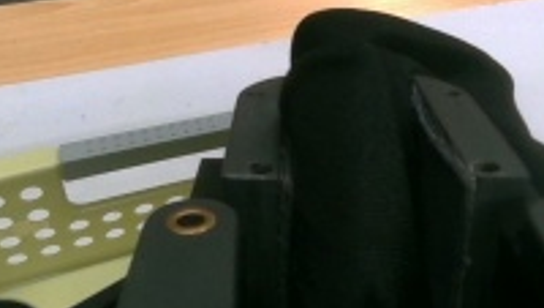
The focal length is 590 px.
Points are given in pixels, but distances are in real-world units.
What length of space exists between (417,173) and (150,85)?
0.305 m

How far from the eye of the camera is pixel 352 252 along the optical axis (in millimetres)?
86

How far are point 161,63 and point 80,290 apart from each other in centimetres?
15.5

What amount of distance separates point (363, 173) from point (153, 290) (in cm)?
4.1

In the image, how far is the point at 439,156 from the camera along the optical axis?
85mm

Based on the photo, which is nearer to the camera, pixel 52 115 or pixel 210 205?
pixel 210 205

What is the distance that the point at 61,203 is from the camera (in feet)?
0.863

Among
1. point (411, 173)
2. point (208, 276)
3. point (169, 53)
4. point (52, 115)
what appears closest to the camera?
point (208, 276)

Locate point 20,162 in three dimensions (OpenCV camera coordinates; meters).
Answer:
(-0.102, 0.003, 0.244)

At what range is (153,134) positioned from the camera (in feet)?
0.847

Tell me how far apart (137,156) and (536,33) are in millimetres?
344

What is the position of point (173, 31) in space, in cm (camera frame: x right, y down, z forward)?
(-7.3, -9.1, 43.3)

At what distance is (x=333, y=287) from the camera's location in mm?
84

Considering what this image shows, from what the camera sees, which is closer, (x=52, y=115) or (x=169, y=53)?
(x=52, y=115)

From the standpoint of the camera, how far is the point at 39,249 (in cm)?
28.1

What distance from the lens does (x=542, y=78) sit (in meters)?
0.426

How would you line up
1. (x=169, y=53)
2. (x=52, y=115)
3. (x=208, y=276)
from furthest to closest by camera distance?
(x=169, y=53) → (x=52, y=115) → (x=208, y=276)

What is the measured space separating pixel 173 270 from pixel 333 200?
0.032 metres

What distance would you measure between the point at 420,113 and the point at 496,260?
1.17 inches

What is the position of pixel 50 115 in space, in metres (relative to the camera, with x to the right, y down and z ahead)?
(-0.132, -0.023, 0.355)

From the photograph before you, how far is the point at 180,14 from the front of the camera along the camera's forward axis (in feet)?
1.454

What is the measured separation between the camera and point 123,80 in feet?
1.237
